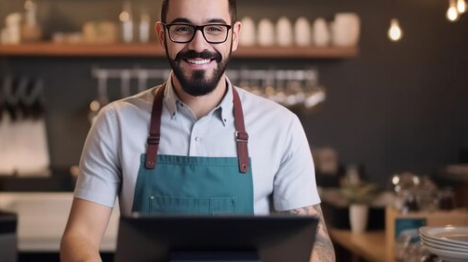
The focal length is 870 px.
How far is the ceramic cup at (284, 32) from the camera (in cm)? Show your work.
Edges: (283, 16), (284, 45)
Actual size ≈ 17.2 cm
Size in the image = √((284 - 283)² + (45 - 16)²) = 29 px
Distance = focal length · actual size / size in the image = 870 · 17.2 / 29 = 516.0 cm
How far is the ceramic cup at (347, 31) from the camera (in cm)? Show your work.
Edges: (345, 12), (345, 46)
Actual size ≈ 20.1 cm
Size in the image = 46 - 12 = 34 px
Distance = focal length · actual size / size in the image = 870 · 20.1 / 34 = 514.3 cm
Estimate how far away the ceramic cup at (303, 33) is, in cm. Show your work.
Edges: (302, 16), (302, 45)
Actual size ≈ 17.2 cm
Size in the image = 45 - 16 = 29 px
Distance = focal length · actual size / size in the image = 870 · 17.2 / 29 = 516.0 cm
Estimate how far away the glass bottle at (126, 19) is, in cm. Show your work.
Edges: (124, 1), (129, 43)
Actual size ≈ 24.7 cm
Size in the image = √((129 - 124)² + (43 - 1)²) = 42 px
Distance = focal length · actual size / size in the image = 870 · 24.7 / 42 = 511.6 cm
